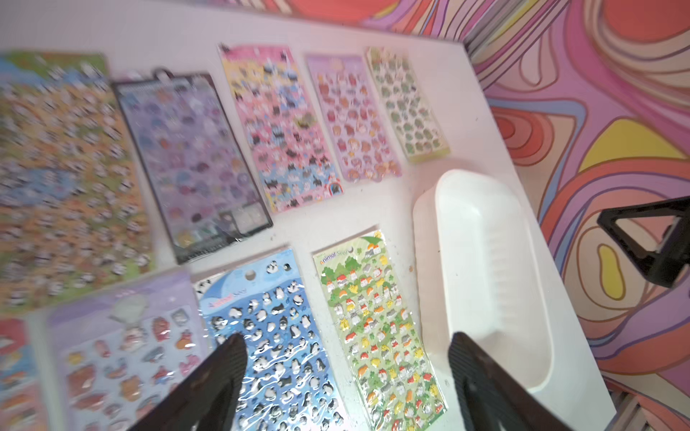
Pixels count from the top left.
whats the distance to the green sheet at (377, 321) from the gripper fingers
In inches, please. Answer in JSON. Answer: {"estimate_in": 8.2}
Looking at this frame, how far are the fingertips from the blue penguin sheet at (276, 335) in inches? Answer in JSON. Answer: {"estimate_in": 6.9}
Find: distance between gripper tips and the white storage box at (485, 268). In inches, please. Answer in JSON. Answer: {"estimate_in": 14.1}
